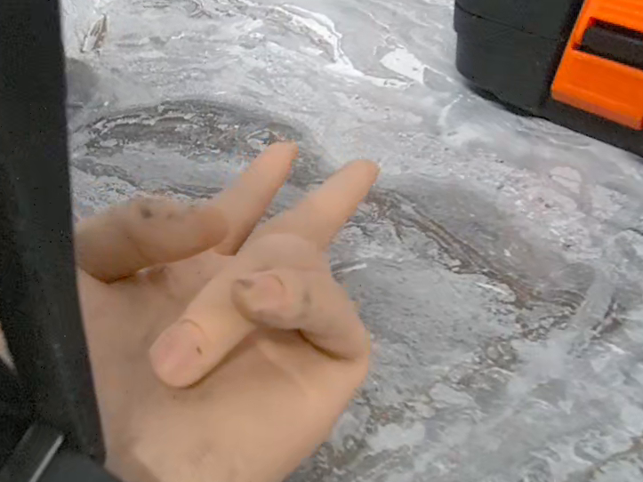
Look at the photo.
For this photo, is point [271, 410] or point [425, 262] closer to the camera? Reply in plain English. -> From the camera's viewpoint, the closer of point [271, 410] and point [425, 262] is point [271, 410].
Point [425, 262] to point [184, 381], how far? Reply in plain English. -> As the crow flies, point [425, 262] to point [184, 381] is 14.1cm.
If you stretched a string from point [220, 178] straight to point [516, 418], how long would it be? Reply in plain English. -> Going straight from point [220, 178] to point [516, 418] covers 14.6cm.
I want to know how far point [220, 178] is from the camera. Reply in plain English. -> In camera coordinates, point [220, 178] has a depth of 26.6cm.
